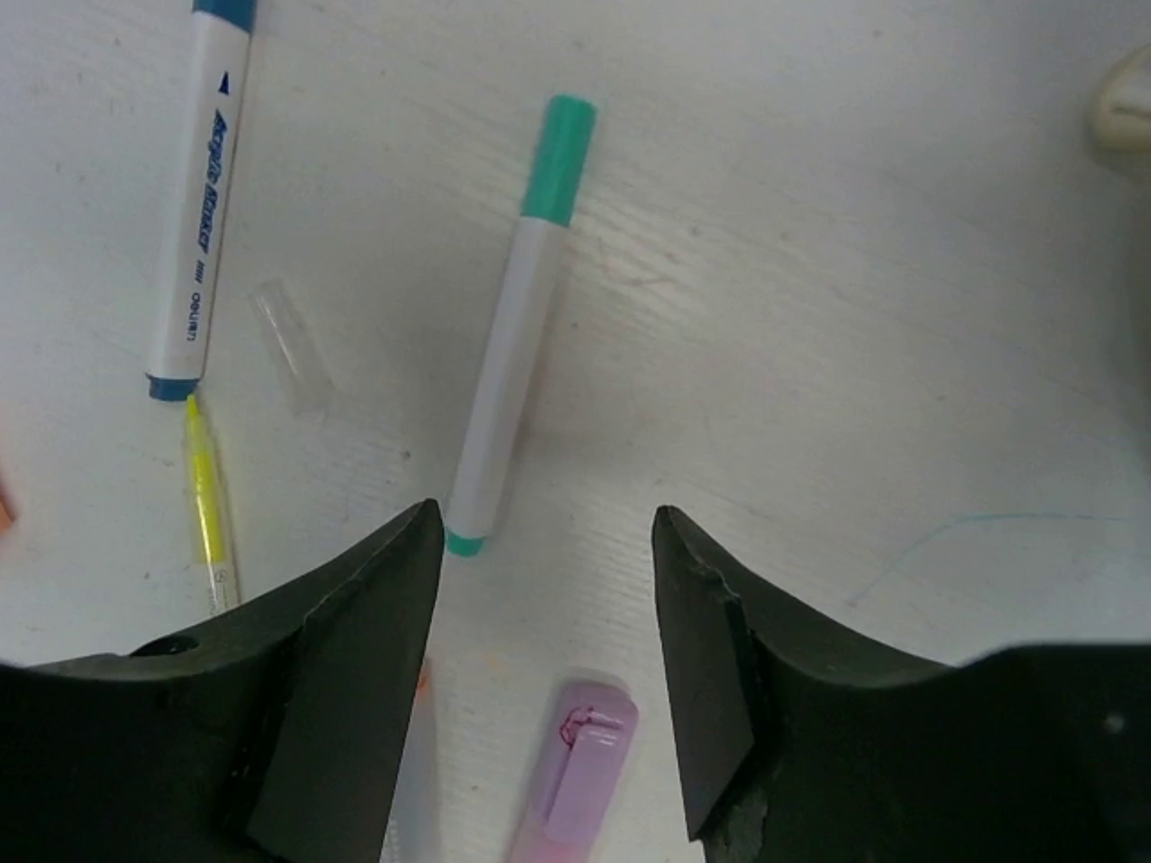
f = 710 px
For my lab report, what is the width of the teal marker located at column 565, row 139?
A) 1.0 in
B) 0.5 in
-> B
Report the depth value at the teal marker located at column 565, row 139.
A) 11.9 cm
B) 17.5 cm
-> B
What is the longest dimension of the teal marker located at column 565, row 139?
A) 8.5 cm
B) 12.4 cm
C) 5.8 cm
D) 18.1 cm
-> B
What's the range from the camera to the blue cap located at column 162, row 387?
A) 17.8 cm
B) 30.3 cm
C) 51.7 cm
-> A
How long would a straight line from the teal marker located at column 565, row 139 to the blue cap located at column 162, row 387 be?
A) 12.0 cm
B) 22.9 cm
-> A
